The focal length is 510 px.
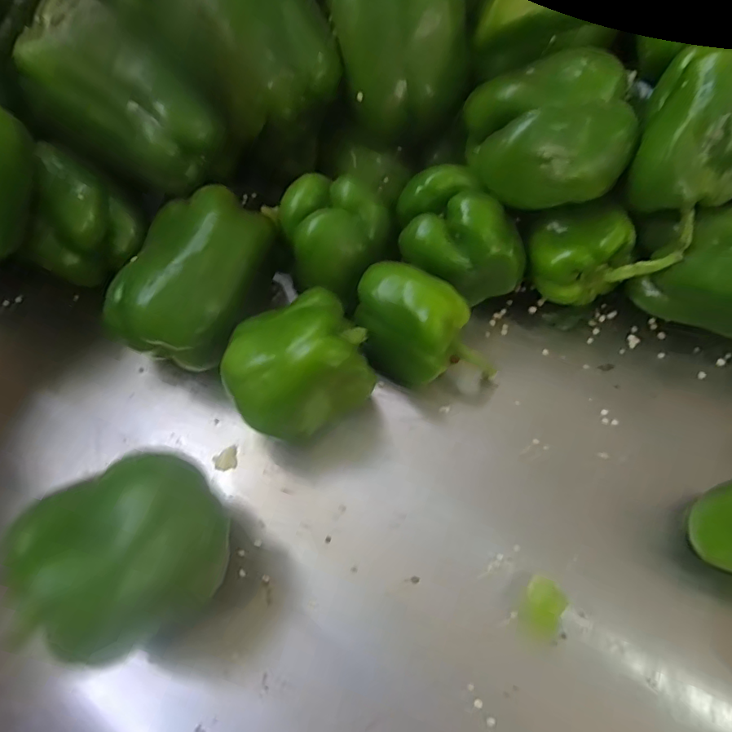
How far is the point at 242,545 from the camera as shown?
1.023ft

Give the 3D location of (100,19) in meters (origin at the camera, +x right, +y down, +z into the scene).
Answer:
(-0.163, -0.212, 0.313)

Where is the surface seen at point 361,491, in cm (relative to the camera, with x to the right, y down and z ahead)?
(-0.3, 8.3, 33.4)

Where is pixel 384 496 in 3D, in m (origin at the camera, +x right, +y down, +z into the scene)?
(0.012, 0.085, 0.333)

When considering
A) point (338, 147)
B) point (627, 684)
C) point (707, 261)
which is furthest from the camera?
point (338, 147)

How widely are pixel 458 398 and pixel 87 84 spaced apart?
1.028ft

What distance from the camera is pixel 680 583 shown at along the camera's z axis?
30.6 cm

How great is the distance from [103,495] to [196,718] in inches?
5.39

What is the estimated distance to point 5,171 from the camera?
29.5 cm

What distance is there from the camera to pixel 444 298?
0.323m

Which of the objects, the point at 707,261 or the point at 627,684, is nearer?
the point at 627,684

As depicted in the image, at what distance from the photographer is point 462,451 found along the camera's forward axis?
1.123ft

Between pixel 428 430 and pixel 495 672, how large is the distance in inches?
5.72

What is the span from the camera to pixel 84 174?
0.349 metres

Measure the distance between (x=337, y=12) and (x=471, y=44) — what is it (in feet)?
0.303

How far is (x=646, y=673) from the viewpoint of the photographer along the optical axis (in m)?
0.286

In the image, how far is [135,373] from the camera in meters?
0.374

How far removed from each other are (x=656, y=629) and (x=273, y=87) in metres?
0.405

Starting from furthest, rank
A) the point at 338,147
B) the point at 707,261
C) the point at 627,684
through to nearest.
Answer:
the point at 338,147 > the point at 707,261 > the point at 627,684

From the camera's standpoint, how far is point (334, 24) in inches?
13.15

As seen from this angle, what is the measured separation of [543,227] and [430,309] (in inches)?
4.68

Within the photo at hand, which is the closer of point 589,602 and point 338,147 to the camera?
point 589,602
